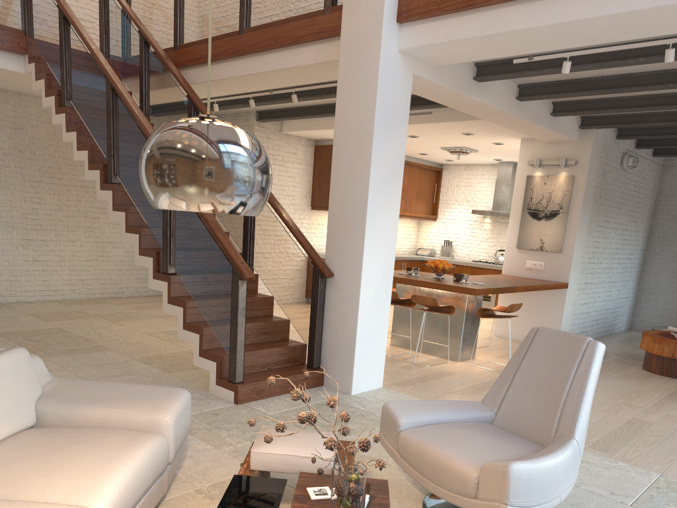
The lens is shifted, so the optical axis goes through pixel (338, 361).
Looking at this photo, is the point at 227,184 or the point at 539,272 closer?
the point at 227,184

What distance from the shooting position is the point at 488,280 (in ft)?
23.7

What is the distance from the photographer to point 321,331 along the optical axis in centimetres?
527

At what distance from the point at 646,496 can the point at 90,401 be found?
3.29m

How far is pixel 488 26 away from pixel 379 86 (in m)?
0.89

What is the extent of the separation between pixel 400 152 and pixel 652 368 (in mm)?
4305

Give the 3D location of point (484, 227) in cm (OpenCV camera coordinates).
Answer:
(293, -268, 1155)

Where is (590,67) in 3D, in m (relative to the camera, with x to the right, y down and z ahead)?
(2.11, -2.45, 4.81)

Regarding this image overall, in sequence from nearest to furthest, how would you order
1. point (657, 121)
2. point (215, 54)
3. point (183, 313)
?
point (183, 313), point (215, 54), point (657, 121)

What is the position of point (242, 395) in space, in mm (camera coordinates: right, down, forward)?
(-778, 273, 4662)

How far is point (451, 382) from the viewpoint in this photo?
5.84 metres

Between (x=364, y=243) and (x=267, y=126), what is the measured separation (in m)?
5.20

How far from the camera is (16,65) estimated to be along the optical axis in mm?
6535

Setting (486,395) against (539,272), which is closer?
(486,395)

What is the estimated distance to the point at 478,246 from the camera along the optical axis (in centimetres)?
1168

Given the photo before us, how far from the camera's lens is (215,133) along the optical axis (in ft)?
4.22

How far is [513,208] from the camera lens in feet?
27.1

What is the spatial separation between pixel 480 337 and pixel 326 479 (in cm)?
634

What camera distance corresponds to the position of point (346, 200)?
16.1 feet

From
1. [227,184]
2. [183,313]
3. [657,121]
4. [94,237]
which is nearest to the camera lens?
[227,184]

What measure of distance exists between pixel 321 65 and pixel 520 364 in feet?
11.6

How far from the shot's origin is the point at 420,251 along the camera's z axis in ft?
40.6

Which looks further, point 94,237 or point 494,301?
point 494,301
